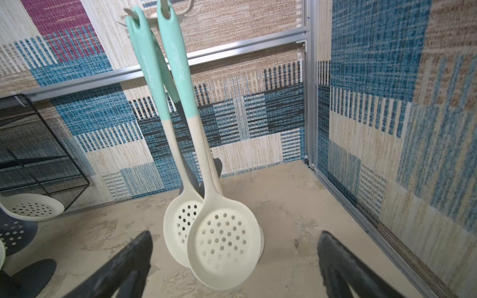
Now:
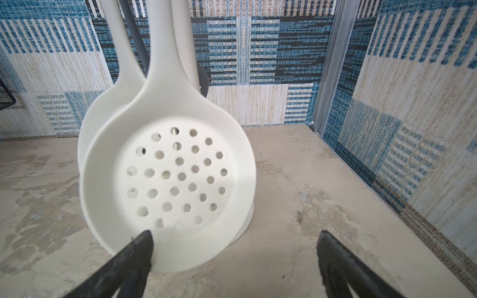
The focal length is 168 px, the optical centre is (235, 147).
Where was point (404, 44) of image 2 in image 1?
[348, 108]
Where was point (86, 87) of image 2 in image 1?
[134, 163]
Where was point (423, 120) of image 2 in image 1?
[371, 160]
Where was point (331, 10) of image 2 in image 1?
[300, 79]
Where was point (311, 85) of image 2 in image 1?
[298, 129]
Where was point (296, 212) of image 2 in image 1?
[293, 240]
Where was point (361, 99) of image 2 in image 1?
[334, 140]
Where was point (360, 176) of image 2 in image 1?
[348, 199]
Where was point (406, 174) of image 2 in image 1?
[373, 198]
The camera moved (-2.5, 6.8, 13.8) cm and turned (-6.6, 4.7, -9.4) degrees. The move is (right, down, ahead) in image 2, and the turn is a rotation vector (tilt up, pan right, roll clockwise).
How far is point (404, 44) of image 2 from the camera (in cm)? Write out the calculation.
In image 1: (348, 108)
Lens distortion: small, but non-square pixels can throw off triangulation
Estimated depth ≈ 27.3 cm
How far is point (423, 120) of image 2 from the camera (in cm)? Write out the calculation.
In image 1: (371, 160)
Lens distortion: small
Without the rotation = (371, 160) rotated by (6.6, -4.7, 9.4) degrees = (346, 160)
Parallax in x = 346 − 423 = -77 px
Pixels from centre = 346 − 235 = 111 px
Depth = (focal length × move right − pixels from centre × move ahead) ÷ parallax = (168 × (-2.5) − 111 × 13.8) ÷ (-77) = (-420 − 1531.8) ÷ (-77) = -1951.8 ÷ (-77) = 25.3 cm
